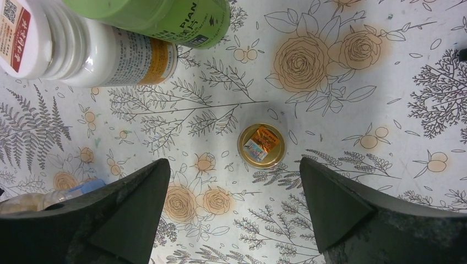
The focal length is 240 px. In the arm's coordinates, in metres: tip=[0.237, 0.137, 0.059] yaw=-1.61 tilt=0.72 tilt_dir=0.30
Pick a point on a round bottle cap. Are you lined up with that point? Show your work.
Round bottle cap: pixel (28, 68)
Going straight down, the gripper lands at: (249, 147)
Error right in the image ≈ -0.081 m
Error up in the image ≈ 0.056 m
Image right, in the arm's axes = (cos(yaw), sin(yaw)) = (cos(-1.61), sin(-1.61)) = (-0.039, -0.999)
Image up, in the arm's axes = (-sin(yaw), cos(yaw)) = (0.999, -0.039)
Move = error right * image right + error up * image up = -0.081 * (-0.039, -0.999) + 0.056 * (0.999, -0.039) = (0.059, 0.079) m
New position = tip + move = (0.237, 0.137) + (0.059, 0.079) = (0.296, 0.216) m
Length of the move = sqrt(0.059^2 + 0.079^2) = 0.099 m
Lined up (within 0.02 m)? 0.099 >= 0.02, so no
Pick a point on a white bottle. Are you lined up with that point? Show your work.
White bottle: pixel (59, 46)
Going straight down, the gripper lands at: (249, 147)
Error right in the image ≈ -0.071 m
Error up in the image ≈ 0.066 m
Image right, in the arm's axes = (cos(yaw), sin(yaw)) = (cos(-1.61), sin(-1.61)) = (-0.039, -0.999)
Image up, in the arm's axes = (-sin(yaw), cos(yaw)) = (0.999, -0.039)
Move = error right * image right + error up * image up = -0.071 * (-0.039, -0.999) + 0.066 * (0.999, -0.039) = (0.069, 0.068) m
New position = tip + move = (0.237, 0.137) + (0.069, 0.068) = (0.306, 0.205) m
Length of the move = sqrt(0.069^2 + 0.068^2) = 0.097 m
Lined up (within 0.02 m)? 0.097 >= 0.02, so no
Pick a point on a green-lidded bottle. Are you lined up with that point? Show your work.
Green-lidded bottle: pixel (189, 23)
Going straight down, the gripper lands at: (249, 147)
Error right in the image ≈ -0.025 m
Error up in the image ≈ 0.083 m
Image right, in the arm's axes = (cos(yaw), sin(yaw)) = (cos(-1.61), sin(-1.61)) = (-0.039, -0.999)
Image up, in the arm's axes = (-sin(yaw), cos(yaw)) = (0.999, -0.039)
Move = error right * image right + error up * image up = -0.025 * (-0.039, -0.999) + 0.083 * (0.999, -0.039) = (0.084, 0.022) m
New position = tip + move = (0.237, 0.137) + (0.084, 0.022) = (0.321, 0.159) m
Length of the move = sqrt(0.084^2 + 0.022^2) = 0.087 m
Lined up (within 0.02 m)? 0.087 >= 0.02, so no
